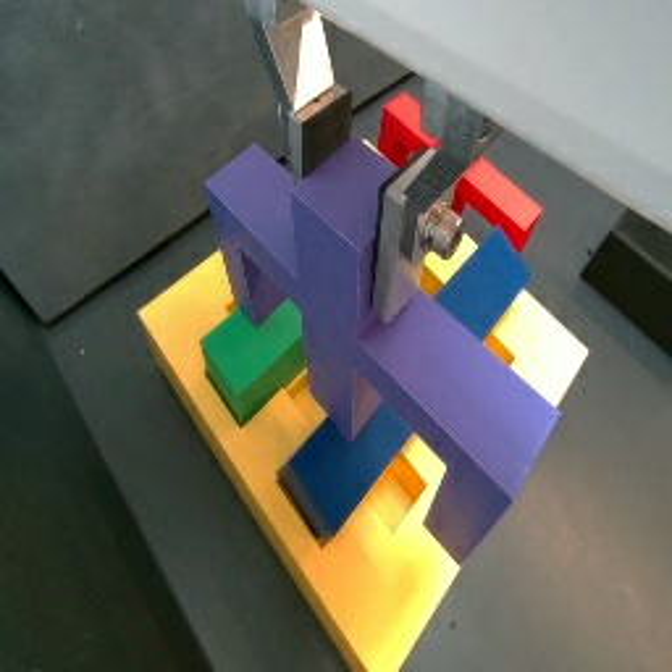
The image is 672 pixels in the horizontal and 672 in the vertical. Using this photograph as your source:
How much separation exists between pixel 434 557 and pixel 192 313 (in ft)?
0.633

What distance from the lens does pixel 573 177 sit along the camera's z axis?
18.42 inches

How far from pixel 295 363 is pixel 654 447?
0.298 metres

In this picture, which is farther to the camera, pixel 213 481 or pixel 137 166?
pixel 137 166

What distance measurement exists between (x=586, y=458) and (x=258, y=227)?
11.52 inches

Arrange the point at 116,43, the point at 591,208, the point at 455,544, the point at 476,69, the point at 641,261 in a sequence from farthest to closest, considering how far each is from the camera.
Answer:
the point at 591,208 → the point at 641,261 → the point at 116,43 → the point at 455,544 → the point at 476,69

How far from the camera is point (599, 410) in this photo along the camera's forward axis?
0.339 metres

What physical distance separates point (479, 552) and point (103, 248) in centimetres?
34.2

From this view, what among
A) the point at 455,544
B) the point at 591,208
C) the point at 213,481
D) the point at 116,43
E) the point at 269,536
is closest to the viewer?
the point at 455,544

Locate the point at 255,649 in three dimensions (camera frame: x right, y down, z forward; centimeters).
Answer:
(-4.4, 14.2, 24.8)

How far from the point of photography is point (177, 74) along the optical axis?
359 mm

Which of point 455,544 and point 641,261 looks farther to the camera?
point 641,261

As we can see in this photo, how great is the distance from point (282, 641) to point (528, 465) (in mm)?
187

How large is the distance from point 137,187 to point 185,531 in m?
0.220

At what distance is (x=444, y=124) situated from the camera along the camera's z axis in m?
0.101

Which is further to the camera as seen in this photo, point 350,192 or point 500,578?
point 500,578

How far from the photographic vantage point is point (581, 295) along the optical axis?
392mm

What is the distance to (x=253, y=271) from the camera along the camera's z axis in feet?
0.717

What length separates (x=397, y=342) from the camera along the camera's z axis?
0.152 metres

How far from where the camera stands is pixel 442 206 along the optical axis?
0.374ft

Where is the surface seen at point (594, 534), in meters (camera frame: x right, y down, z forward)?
(0.193, 0.106, 0.295)

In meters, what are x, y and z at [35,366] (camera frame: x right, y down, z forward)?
(-0.204, 0.014, 0.283)

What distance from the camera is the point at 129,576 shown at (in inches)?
9.14
